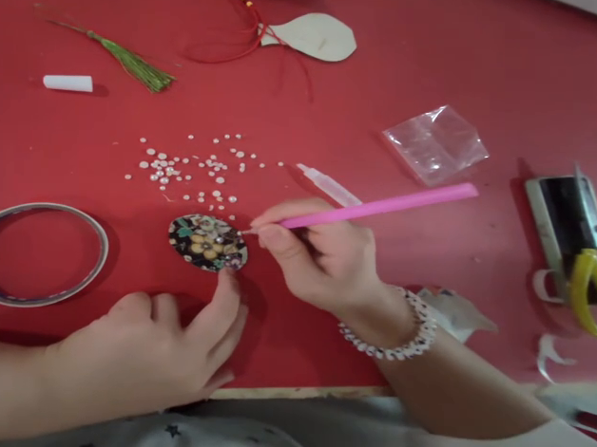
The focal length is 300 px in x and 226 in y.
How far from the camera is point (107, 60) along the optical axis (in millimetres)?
175

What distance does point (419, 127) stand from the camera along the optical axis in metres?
0.336

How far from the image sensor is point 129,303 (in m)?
0.159

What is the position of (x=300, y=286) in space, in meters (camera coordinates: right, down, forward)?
(-0.001, 0.049, 0.198)

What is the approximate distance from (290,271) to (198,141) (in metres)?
0.140

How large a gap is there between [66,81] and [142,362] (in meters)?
0.233

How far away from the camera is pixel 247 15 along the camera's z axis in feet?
0.788

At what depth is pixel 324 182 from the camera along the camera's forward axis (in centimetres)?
27.0

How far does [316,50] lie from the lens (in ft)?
0.918

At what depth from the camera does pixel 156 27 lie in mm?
195

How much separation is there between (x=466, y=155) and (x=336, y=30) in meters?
0.203

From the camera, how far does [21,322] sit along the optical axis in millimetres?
150

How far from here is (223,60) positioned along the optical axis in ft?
0.750

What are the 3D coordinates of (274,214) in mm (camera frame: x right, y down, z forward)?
(-15, -7, 189)

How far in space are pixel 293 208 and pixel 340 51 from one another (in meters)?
0.234

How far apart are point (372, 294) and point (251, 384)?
12.7 centimetres

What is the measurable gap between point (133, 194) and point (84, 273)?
78 mm

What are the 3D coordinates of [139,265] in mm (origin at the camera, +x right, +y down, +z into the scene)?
(-105, 40, 189)
